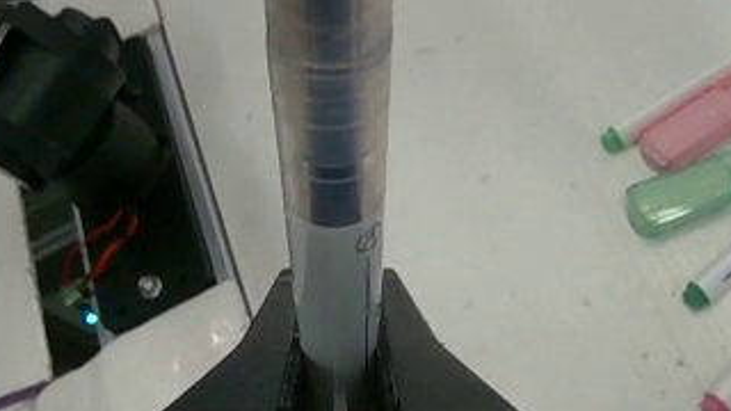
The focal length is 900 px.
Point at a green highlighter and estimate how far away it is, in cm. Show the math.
Pixel: (713, 183)
Opposite edges: (708, 158), (727, 211)
Size in the image = sqrt((727 - 708)^2 + (211 - 158)^2) = 56 px
Real size ≈ 2.7 cm
Distance = focal length * real size / size in the image = 900 * 2.7 / 56 = 43.4 cm
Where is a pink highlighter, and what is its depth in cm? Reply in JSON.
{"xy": [718, 110], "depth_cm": 44.0}
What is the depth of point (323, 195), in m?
0.094
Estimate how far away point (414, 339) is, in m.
0.110
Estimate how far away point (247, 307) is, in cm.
50.2
